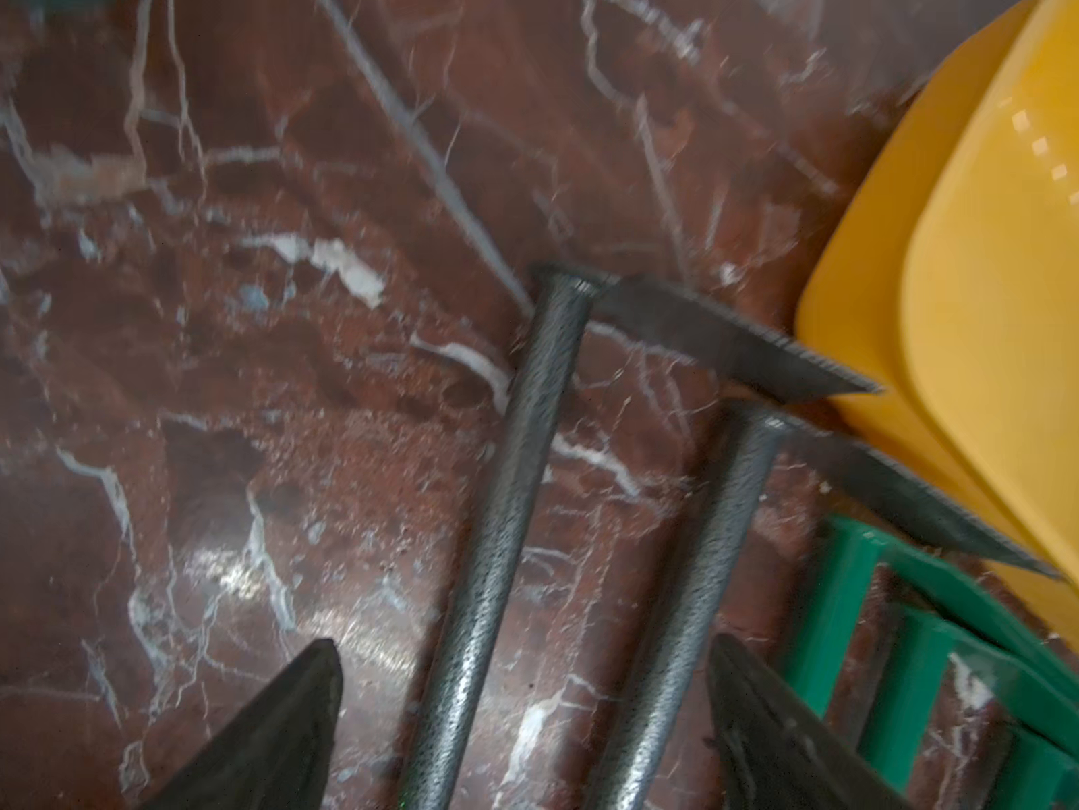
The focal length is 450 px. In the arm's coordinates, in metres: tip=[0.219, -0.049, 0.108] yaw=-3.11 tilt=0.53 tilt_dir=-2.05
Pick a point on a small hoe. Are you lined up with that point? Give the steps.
Small hoe: pixel (510, 490)
Going straight down, the gripper lands at: (456, 523)
Gap right in the image: about 0.018 m
Gap up in the image: about 0.017 m
Image right, in the arm's axes = (cos(yaw), sin(yaw)) = (cos(-3.11), sin(-3.11)) = (-1.000, -0.032)
Image up, in the arm's axes = (-sin(yaw), cos(yaw)) = (0.032, -1.000)
Move = gap right * image right + gap up * image up = 0.018 * (-1.000, -0.032) + 0.017 * (0.032, -1.000) = (-0.017, -0.018) m
New position = tip + move = (0.219, -0.049) + (-0.017, -0.018) = (0.202, -0.067) m
Length of the move = sqrt((-0.017)^2 + (-0.018)^2) = 0.025 m
Lined up (within 0.02 m)? 0.025 >= 0.02, so no
